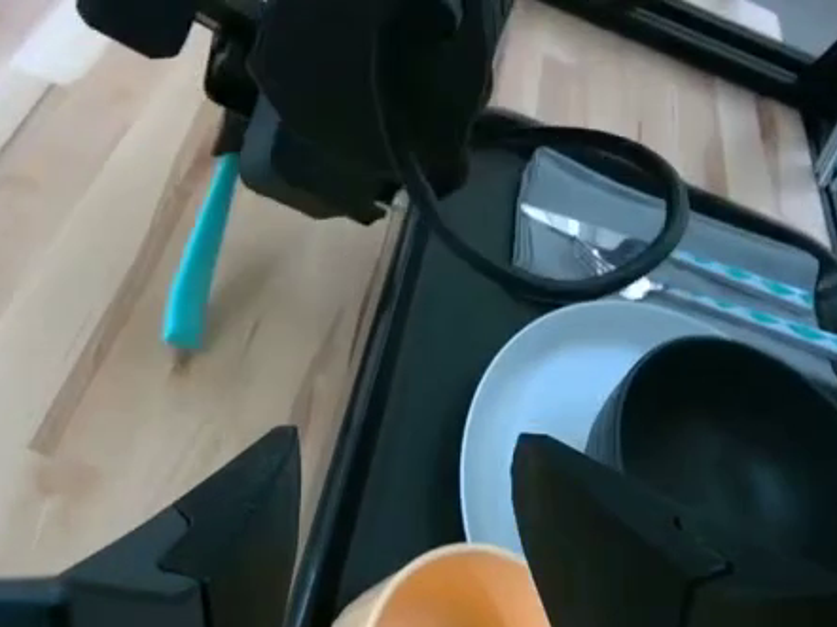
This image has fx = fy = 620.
[request] left or right of the gripper, the tray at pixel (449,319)?
[reply] right
[request] How should the jaws travel relative to themselves to get to the orange cup?
[reply] right by 0.031 m, then down by 0.146 m, then forward by 0.109 m
[request] Along the approach axis only, how far from the fingertips to the tray?
[reply] 0.262 m
